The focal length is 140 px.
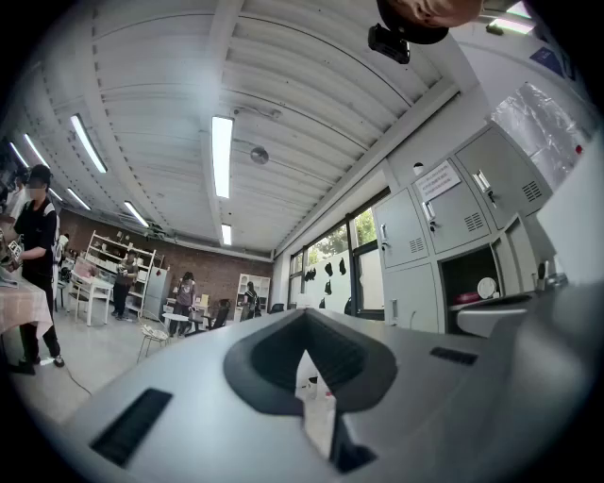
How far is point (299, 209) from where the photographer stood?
2.767 meters

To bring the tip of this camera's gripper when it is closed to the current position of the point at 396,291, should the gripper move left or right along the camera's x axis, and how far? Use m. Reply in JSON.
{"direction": "right", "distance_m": 0.477}

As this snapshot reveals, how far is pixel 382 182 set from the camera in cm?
161.5

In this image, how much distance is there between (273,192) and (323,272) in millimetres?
1734

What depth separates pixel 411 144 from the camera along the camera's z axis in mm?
1094

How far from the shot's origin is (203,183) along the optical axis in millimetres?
2042

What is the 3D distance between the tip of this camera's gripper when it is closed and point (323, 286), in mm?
2640

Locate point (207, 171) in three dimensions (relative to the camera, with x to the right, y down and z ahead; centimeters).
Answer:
(-128.2, -91.9, 157.4)

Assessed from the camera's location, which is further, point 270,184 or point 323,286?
point 323,286

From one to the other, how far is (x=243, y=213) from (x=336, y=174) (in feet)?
6.685

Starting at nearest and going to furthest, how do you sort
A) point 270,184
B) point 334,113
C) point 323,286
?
point 334,113 → point 270,184 → point 323,286

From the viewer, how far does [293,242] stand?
3.700m

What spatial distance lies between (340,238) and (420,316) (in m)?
2.044

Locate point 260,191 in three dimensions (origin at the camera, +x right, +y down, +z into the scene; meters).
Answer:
(-0.739, -0.818, 2.288)

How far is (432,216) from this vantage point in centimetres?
54.0

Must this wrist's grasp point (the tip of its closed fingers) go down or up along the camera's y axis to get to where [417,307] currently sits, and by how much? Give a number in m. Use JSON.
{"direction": "down", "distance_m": 0.256}

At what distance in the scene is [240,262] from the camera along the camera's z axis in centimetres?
437.5

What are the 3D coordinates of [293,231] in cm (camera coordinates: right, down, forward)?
(-23.9, -21.2, 348.7)

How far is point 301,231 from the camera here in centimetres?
316.0

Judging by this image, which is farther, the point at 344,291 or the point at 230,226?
the point at 230,226

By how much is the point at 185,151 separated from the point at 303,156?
5.452 ft

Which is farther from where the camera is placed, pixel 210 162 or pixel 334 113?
pixel 210 162

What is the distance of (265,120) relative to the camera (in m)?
1.229

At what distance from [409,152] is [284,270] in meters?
3.864

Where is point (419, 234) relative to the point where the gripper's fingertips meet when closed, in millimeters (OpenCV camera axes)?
(567, -82, 484)

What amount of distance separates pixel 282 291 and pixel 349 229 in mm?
2707

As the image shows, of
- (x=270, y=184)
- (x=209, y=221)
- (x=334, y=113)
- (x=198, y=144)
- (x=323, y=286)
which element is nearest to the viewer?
(x=334, y=113)
